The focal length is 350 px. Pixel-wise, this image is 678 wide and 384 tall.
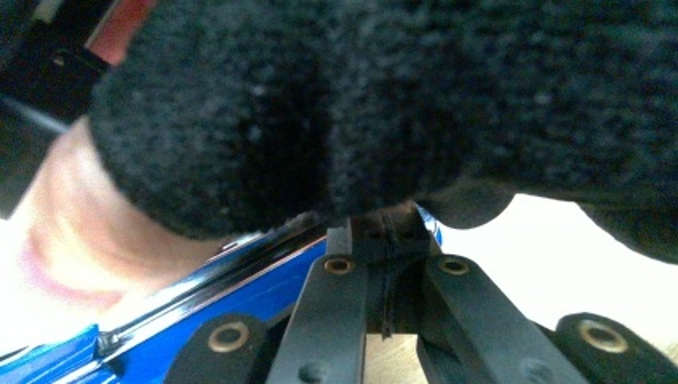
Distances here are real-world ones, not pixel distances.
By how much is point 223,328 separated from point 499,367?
43mm

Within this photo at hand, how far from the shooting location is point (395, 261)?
3.16 inches

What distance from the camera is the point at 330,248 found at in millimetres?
91

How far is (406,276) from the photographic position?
80mm

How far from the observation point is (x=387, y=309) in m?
0.081

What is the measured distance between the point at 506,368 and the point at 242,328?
0.041 meters

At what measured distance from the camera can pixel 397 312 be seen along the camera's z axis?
8.2 centimetres

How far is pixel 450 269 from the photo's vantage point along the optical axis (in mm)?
74

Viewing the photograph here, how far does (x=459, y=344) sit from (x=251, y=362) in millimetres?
34

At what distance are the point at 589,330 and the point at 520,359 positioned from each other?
0.018 meters

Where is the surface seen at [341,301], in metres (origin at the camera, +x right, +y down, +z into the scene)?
(0.001, 0.020, 0.063)

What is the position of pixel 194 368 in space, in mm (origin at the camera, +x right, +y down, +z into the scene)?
(-21, 26, 50)

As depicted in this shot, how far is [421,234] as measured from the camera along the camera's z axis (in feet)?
0.274

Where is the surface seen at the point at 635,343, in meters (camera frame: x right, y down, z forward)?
(0.047, 0.024, 0.054)

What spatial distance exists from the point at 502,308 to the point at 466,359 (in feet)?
0.038

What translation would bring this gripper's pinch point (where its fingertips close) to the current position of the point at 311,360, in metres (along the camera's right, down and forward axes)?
(-0.014, 0.018, -0.063)

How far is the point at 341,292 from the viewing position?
0.216 ft

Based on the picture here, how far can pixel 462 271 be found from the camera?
73 mm
